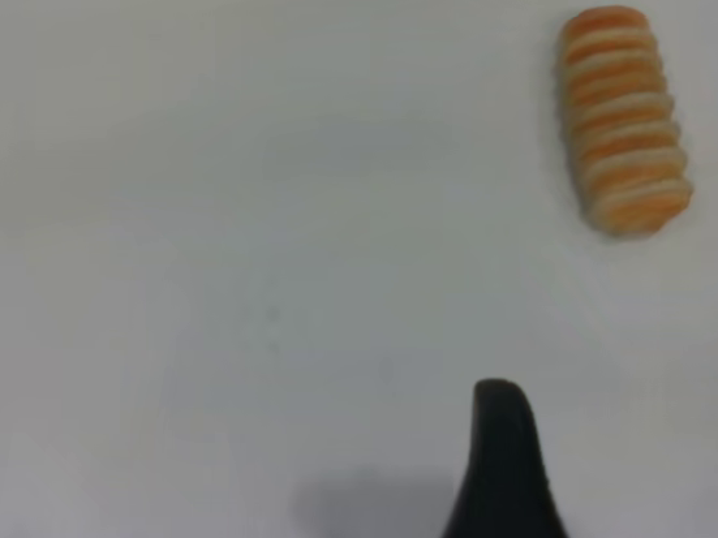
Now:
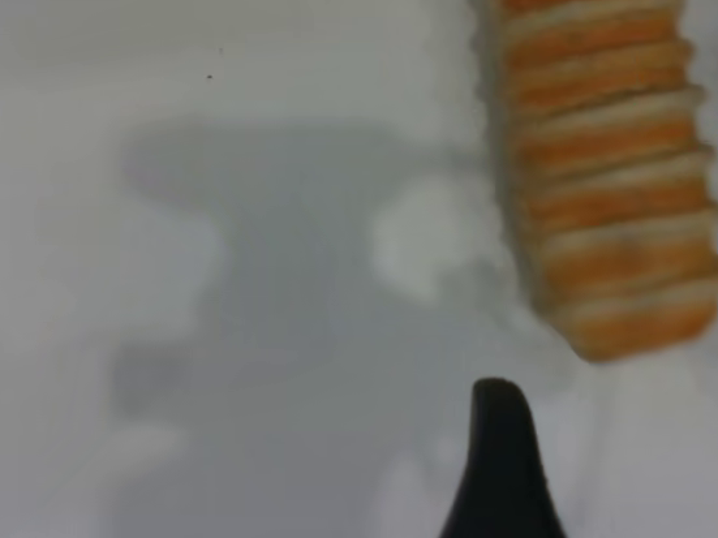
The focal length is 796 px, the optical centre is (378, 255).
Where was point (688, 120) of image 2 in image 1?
[662, 108]
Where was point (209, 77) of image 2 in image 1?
[412, 108]
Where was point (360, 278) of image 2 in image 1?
[488, 206]
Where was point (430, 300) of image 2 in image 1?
[528, 218]
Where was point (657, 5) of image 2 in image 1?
[643, 56]
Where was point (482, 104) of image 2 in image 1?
[557, 120]
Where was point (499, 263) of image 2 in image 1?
[568, 201]
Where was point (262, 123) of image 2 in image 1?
[438, 129]
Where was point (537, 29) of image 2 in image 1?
[579, 68]
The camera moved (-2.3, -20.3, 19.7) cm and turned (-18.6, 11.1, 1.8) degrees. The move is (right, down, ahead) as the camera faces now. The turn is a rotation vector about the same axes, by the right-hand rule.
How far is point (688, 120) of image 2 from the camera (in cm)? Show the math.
Same point in image 1: (662, 108)
Lens distortion: small
Corrected for the turn = (662, 108) rotated by (18.6, -11.1, -1.8) degrees = (511, -179)
Parallax in y = -179 - 120 = -299 px
Pixels from centre = -179 - 255 = -434 px
Depth = (focal length * move down - pixels from centre * move ahead) / parallax = (796 * (-20.3) - (-434) * 19.7) / (-299) = (-16158.8 - (-8549.8)) / (-299) = -7609 / (-299) = 25.4 cm
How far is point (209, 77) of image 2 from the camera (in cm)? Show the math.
Same point in image 1: (412, 108)
Lens distortion: small
Corrected for the turn = (412, 108) rotated by (18.6, -11.1, -1.8) degrees = (240, -191)
Parallax in y = -191 - 77 = -268 px
Pixels from centre = -191 - 255 = -446 px
Depth = (focal length * move down - pixels from centre * move ahead) / parallax = (796 * (-20.3) - (-446) * 19.7) / (-268) = (-16158.8 - (-8786.2)) / (-268) = -7372.6 / (-268) = 27.5 cm
